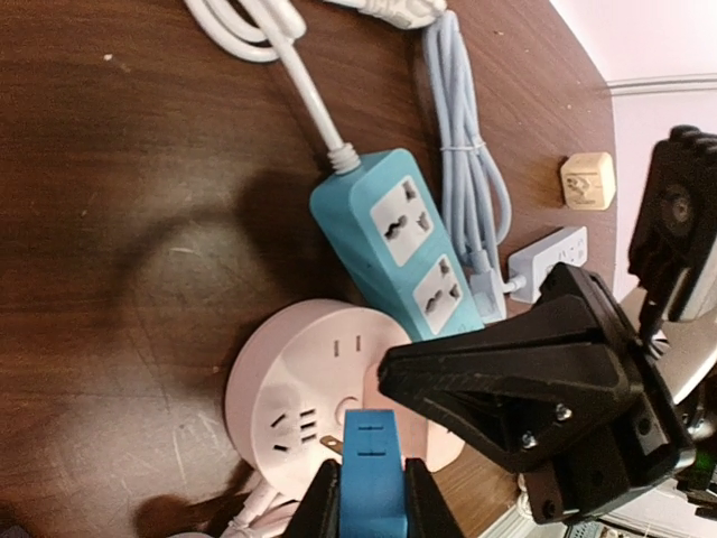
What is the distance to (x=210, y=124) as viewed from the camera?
142mm

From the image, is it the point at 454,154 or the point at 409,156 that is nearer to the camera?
the point at 409,156

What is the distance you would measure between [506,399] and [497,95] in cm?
26.6

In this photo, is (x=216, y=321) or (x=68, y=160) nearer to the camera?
(x=68, y=160)

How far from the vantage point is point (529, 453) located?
126 millimetres

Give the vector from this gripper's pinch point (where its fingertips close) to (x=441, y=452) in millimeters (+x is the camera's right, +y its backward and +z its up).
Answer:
(33, -67, -27)

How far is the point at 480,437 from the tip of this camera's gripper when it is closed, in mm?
54

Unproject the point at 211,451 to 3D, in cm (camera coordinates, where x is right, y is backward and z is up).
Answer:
(-7.4, -15.4, -8.0)

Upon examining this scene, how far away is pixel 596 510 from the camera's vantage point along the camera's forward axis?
108mm

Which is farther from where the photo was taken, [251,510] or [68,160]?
[251,510]

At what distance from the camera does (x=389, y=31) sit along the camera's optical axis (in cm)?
20.3

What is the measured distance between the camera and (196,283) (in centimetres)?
14.7

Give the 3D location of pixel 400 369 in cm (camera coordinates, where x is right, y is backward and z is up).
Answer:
(1.0, -11.6, -2.8)

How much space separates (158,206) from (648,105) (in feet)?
3.011

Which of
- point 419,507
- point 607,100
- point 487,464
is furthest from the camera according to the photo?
point 607,100

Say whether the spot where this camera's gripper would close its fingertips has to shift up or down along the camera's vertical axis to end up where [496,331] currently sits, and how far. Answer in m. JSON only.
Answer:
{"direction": "up", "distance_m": 0.036}

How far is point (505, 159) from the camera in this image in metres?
0.306

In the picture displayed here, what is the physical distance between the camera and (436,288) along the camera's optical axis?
20.3 cm

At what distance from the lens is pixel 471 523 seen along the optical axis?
34.6 centimetres

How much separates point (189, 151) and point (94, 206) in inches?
1.78

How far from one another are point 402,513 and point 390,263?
0.120 m

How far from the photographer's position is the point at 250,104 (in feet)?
0.500

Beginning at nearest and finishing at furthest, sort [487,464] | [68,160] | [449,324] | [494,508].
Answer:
[68,160], [449,324], [487,464], [494,508]

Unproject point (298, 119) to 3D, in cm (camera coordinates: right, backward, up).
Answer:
(-3.4, -17.1, 7.8)

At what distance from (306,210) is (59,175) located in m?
0.113

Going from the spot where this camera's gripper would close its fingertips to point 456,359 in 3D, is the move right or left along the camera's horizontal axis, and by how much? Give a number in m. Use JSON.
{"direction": "right", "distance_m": 0.027}

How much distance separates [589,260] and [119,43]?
0.607 metres
